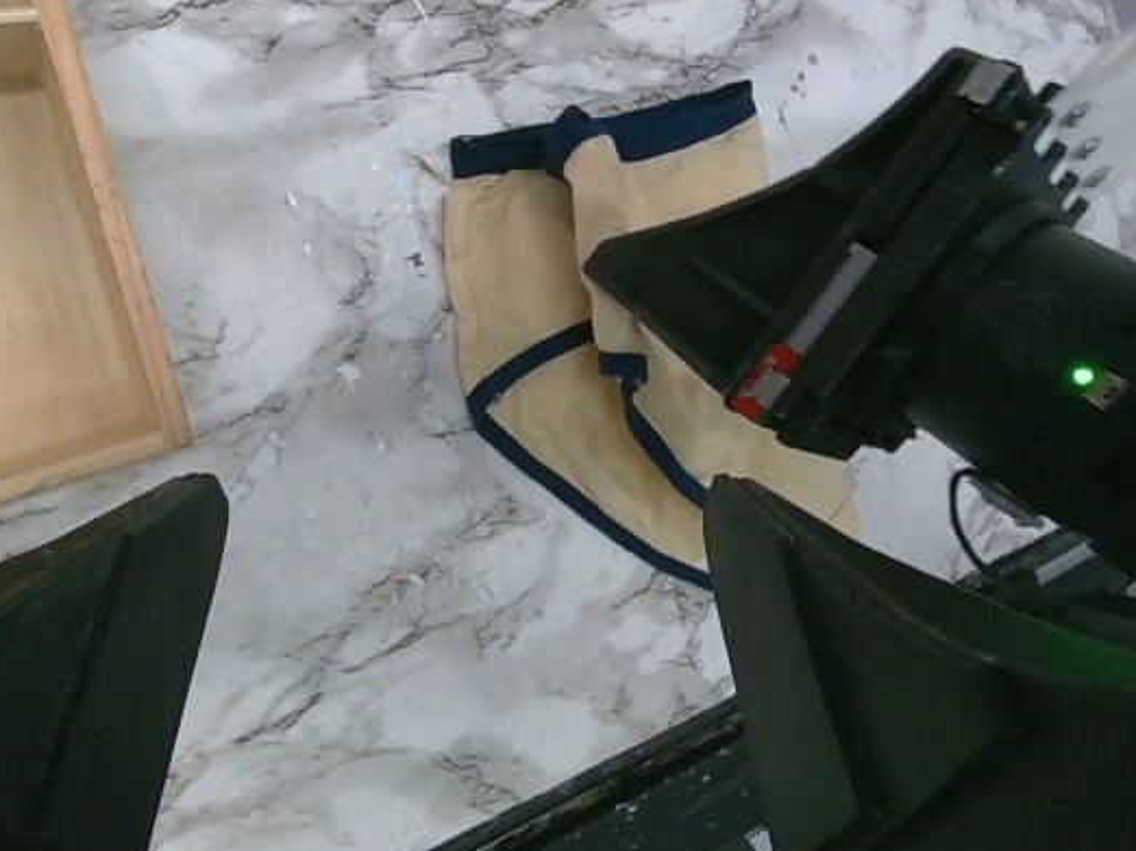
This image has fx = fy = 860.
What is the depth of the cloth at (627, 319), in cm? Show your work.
Actual size ≈ 19.9 cm
Endpoints: (575, 108), (692, 579)
Apparent size = √((692 − 575)² + (579 − 108)²) = 485 px
Depth = focal length × actual size ÷ apparent size = 860 × 19.9 ÷ 485 = 35.3 cm
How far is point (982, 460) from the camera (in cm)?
19.2
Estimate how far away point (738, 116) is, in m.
0.367
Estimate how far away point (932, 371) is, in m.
0.194
